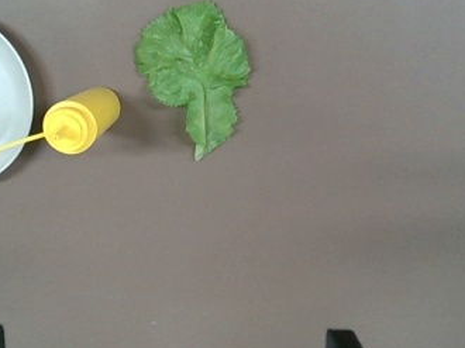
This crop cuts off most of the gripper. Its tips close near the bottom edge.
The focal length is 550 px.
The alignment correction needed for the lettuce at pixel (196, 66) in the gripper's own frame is 0.4 cm to the right and 9.2 cm up.
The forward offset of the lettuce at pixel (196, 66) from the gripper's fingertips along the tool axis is 43.9 cm.
